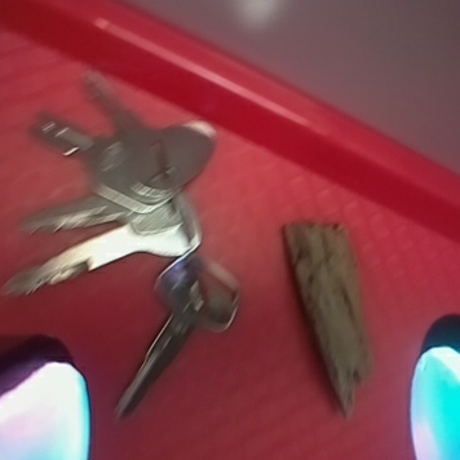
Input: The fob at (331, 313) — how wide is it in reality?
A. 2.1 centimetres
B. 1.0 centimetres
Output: A
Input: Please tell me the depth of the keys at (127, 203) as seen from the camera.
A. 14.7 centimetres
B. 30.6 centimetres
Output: A
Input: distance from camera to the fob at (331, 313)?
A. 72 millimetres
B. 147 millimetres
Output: B
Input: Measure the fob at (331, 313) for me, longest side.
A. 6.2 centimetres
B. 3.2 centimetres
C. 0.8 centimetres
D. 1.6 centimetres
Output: A
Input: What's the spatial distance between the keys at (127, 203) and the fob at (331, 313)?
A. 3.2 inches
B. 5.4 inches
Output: A
